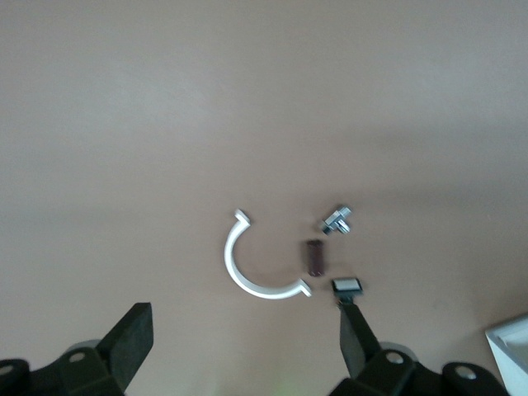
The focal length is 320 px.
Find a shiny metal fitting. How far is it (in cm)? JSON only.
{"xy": [337, 220], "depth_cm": 54.7}
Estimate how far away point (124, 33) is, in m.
0.498
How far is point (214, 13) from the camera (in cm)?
48.7
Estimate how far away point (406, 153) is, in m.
0.532
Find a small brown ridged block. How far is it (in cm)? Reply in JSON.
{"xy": [313, 256], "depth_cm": 55.8}
